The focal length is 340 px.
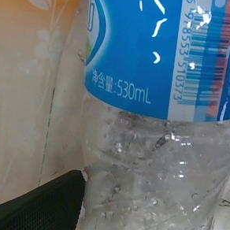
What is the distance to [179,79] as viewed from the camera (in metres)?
0.093

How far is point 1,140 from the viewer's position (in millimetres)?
119

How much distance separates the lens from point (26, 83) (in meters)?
0.115

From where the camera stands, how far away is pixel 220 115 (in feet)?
0.324

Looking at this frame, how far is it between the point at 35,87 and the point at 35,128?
1.6 centimetres

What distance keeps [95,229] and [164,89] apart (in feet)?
0.262

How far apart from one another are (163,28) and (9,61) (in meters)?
0.047

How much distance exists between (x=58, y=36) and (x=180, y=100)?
0.046m

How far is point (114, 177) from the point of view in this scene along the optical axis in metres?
0.133

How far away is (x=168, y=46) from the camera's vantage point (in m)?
0.090

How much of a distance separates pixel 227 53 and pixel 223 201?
0.360 ft

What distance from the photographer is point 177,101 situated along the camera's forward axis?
0.312ft

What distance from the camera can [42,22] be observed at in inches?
4.23

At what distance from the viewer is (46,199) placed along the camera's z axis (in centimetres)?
11.7

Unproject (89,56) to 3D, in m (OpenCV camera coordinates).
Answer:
(-0.007, -0.017, 0.108)

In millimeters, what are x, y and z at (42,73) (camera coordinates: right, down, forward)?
(-22, -13, 117)

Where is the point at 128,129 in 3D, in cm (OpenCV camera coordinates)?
(0.5, 0.5, 12.1)
